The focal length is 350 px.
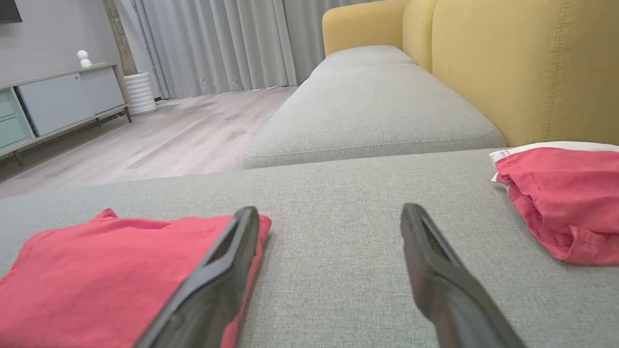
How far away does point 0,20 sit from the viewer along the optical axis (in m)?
2.30

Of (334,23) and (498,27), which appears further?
(334,23)

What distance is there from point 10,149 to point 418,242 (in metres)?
2.64

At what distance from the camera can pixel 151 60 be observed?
3.99m

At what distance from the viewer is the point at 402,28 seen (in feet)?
8.72

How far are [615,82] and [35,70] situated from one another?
130.45 inches

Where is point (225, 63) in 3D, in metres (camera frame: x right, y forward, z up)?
(-0.905, 3.879, 1.191)

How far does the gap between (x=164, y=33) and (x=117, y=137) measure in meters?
1.72

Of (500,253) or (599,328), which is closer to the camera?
(599,328)

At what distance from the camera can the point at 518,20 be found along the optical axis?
63.9 centimetres

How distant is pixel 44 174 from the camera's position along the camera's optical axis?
204.5 cm

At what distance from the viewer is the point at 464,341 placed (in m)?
0.07

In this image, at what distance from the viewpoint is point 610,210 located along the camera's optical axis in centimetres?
24.6

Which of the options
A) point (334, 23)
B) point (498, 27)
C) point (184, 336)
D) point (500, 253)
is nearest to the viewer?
point (184, 336)

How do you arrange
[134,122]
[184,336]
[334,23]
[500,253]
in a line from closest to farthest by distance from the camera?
[184,336] → [500,253] → [334,23] → [134,122]

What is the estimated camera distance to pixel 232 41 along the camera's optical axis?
378.4cm

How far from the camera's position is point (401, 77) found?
3.859ft

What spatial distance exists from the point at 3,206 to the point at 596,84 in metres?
0.95

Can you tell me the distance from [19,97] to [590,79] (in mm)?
2723

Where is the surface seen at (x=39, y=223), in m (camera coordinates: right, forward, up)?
(-0.338, 0.444, -0.063)

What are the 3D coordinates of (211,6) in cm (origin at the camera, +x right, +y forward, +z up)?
(-100.0, 367.8, 171.5)

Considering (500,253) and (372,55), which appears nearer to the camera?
(500,253)

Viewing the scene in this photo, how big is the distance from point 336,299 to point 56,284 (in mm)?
203
